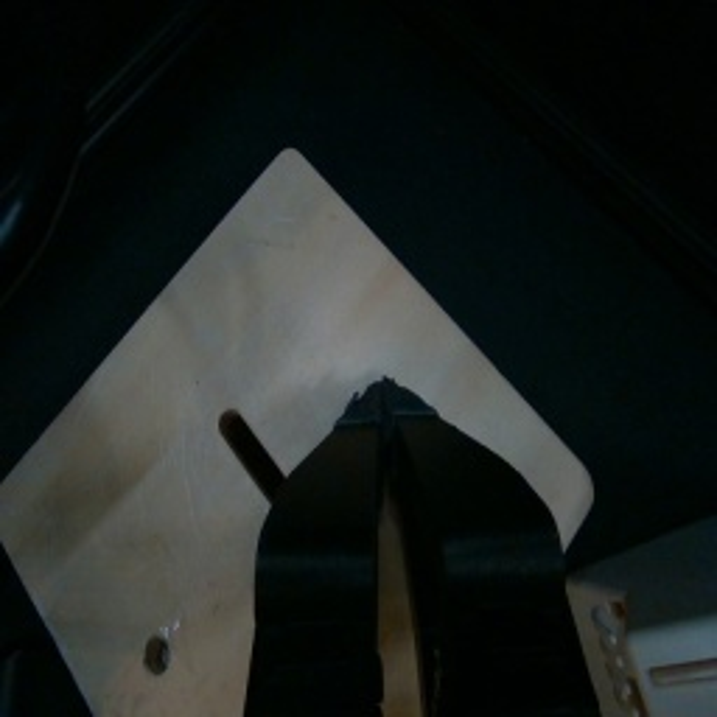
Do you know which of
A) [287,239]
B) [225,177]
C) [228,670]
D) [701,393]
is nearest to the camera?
[228,670]

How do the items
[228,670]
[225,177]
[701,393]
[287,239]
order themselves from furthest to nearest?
[225,177]
[701,393]
[287,239]
[228,670]

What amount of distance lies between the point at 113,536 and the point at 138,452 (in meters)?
0.027

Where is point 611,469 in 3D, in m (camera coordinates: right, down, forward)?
(0.189, 0.061, 0.325)

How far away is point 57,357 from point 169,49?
9.75 inches

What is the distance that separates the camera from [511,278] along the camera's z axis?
0.368 metres

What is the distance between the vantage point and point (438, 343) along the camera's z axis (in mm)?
189

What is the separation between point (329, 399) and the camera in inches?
7.40

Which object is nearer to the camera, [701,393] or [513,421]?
[513,421]

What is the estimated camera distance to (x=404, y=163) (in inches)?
15.85

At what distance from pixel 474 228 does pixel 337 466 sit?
32.1 centimetres

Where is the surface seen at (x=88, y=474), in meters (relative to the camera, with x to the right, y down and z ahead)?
(-0.116, 0.037, 0.188)

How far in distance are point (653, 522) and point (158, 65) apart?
1.728 feet

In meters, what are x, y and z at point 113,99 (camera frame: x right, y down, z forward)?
(-0.238, -0.190, 0.424)

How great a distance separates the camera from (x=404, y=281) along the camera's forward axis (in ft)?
0.647

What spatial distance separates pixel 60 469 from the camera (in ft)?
0.623

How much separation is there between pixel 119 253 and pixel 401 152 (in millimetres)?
267

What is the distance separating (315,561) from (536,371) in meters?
0.313

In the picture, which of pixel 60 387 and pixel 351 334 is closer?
pixel 351 334

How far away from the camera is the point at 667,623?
160 millimetres

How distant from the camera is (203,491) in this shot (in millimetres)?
181

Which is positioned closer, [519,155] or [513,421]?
[513,421]

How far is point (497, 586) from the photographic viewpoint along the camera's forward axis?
71 mm
